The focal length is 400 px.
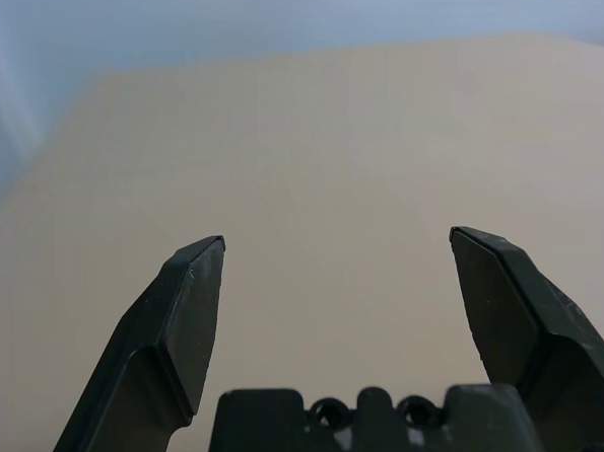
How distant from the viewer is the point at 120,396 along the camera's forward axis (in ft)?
0.236

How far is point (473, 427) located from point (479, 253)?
0.194 feet

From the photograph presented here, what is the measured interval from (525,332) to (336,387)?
16.3 cm

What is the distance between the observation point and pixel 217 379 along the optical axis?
0.783 ft

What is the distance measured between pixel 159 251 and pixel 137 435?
267 mm

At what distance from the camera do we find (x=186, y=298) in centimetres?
9.4

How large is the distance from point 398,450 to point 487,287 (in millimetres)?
60

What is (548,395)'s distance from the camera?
7.7 centimetres

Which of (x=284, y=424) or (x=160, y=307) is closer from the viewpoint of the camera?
(x=284, y=424)

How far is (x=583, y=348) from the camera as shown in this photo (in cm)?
7.0

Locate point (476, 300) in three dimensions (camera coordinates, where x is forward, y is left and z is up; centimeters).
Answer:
(10.7, -4.8, -2.0)

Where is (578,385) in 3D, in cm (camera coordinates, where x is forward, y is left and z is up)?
(7.0, -5.0, -2.9)

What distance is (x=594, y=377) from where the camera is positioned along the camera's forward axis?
67 millimetres

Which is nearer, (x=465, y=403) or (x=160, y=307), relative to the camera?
(x=465, y=403)

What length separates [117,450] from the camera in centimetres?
7.0

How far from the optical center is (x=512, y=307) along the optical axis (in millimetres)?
87

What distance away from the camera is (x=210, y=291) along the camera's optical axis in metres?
0.112

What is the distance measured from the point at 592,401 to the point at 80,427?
8.6cm

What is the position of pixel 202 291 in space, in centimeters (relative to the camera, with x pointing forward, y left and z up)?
(10.5, 2.6, -1.7)

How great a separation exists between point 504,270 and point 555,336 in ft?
0.072
